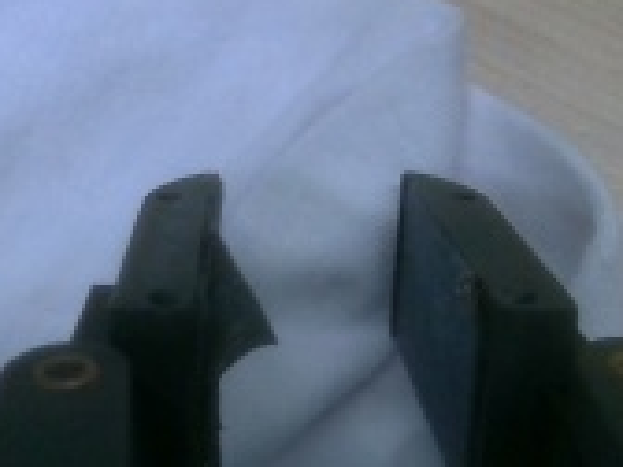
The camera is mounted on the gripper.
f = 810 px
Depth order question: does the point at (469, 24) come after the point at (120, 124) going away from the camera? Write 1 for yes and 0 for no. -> 1
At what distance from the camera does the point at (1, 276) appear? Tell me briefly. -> Estimated at 4.4 inches.
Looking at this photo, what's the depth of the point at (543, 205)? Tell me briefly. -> Its depth is about 4.4 inches.
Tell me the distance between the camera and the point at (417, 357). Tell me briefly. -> The camera is 3.6 inches from the point at (417, 357).
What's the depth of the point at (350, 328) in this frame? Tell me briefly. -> About 4.0 inches.
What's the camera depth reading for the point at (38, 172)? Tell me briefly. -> 4.7 inches.
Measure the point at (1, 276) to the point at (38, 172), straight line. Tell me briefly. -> Just about 0.7 inches.
